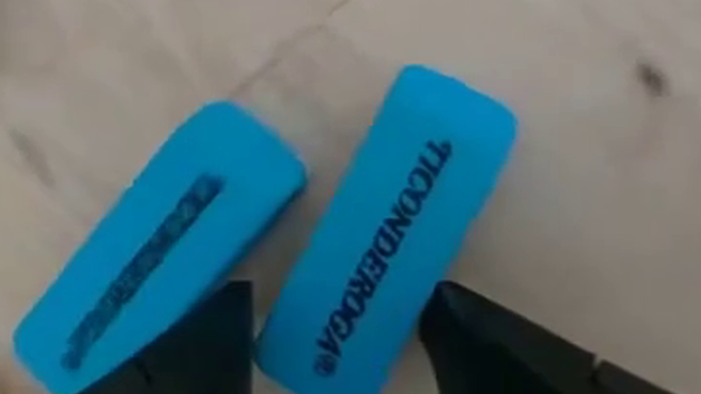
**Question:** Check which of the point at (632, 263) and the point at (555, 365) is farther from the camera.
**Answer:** the point at (632, 263)

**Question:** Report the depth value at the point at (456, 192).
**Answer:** 3.7 inches

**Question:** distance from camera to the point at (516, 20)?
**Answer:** 3.8 inches

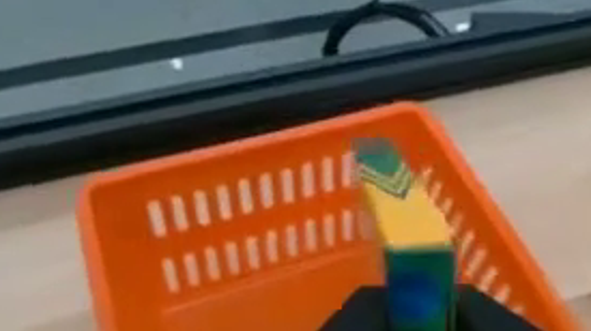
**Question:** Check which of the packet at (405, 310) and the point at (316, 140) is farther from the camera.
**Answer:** the point at (316, 140)

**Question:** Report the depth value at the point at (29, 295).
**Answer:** 9.7 inches

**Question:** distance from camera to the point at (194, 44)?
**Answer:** 67.9 inches

